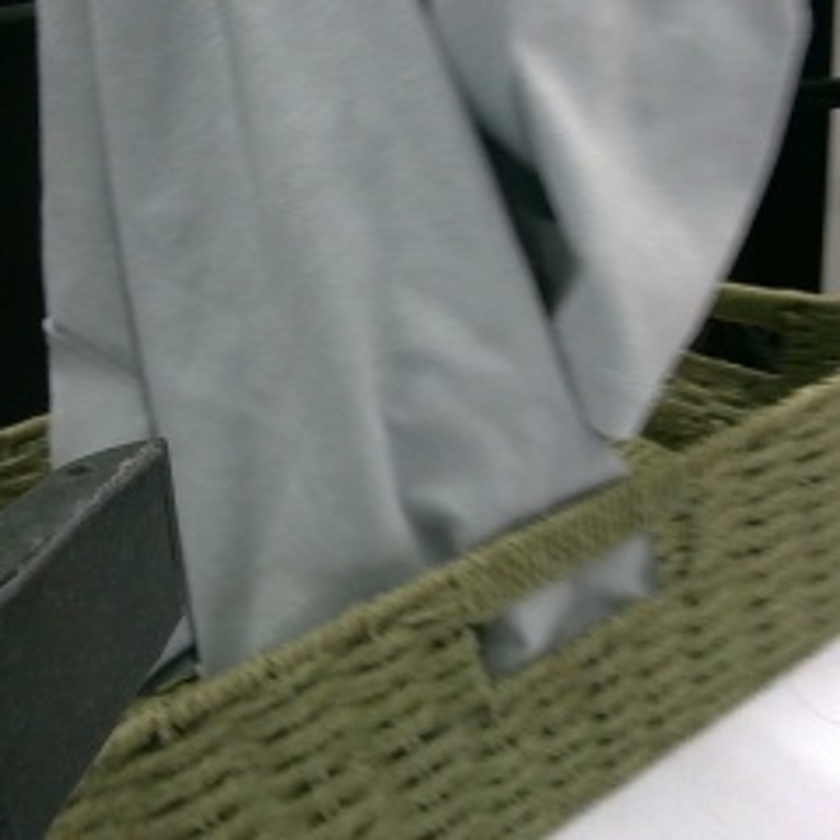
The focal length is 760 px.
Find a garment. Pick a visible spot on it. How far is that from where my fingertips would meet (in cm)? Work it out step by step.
Where the fingertips would meet: pixel (524, 464), depth ≈ 11.2 cm
Garment: pixel (302, 323), depth ≈ 19.3 cm
Ahead = object depth - fingertip depth = 19.3 - 11.2 = 8.1 cm
Right of the fingertips ≈ -5.0 cm
Down from the fingertips ≈ -3.1 cm
Total distance = √(ahead² + right² + down²) = √(8.1² + (-5.0)² + (-3.1)²) = 10.0 cm
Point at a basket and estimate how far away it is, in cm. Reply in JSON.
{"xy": [358, 736], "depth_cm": 20.6}
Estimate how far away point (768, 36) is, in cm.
19.1
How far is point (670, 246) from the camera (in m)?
0.201
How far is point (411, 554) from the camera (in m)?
0.210
